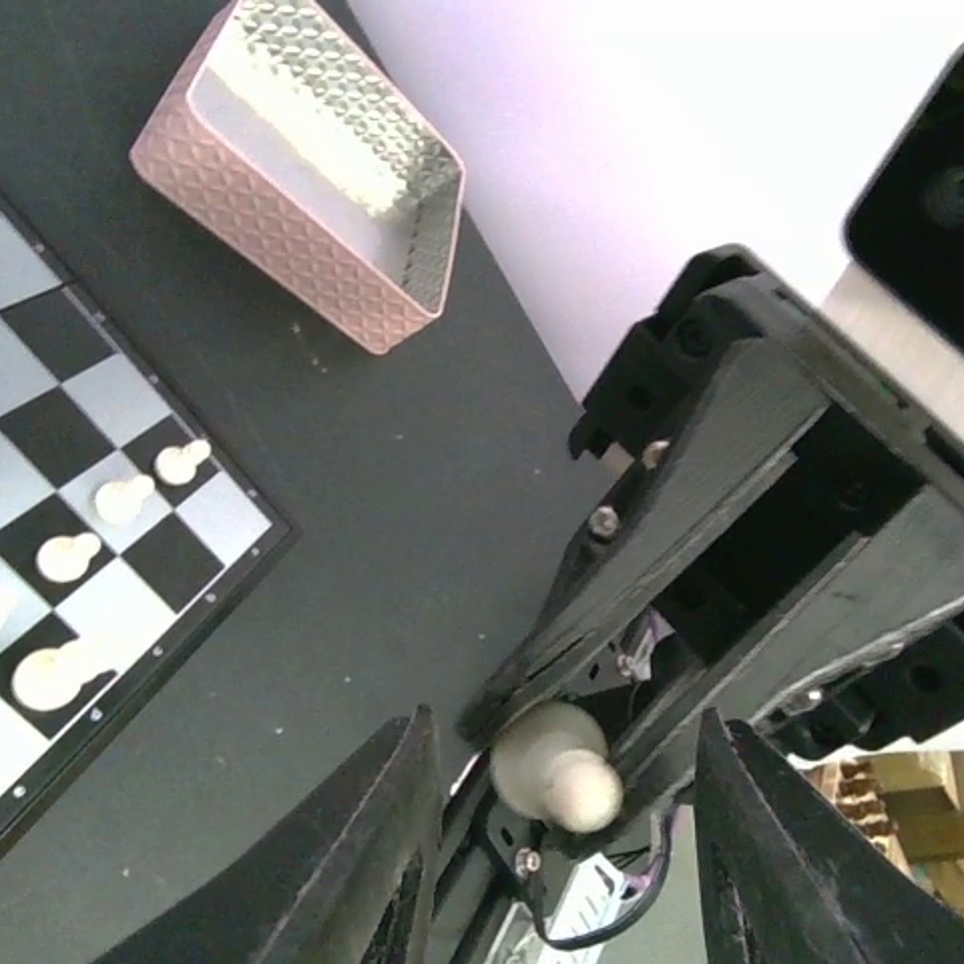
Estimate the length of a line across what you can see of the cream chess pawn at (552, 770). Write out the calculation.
Physical size ≈ 1.7 cm
Endpoints: (529, 711), (578, 835)
Apparent size = √((578 − 529)² + (835 − 711)²) = 133 px
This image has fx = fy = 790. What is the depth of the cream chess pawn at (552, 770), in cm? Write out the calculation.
Distance = focal length × physical size ÷ apparent size = 790 × 1.7 ÷ 133 = 10.1 cm
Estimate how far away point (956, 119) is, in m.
0.11
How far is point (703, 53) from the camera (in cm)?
59.2
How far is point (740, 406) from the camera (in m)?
0.13
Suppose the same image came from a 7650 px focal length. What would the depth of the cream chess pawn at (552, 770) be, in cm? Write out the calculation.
Distance = focal length × physical size ÷ apparent size = 7650 × 1.7 ÷ 133 = 97.8 cm
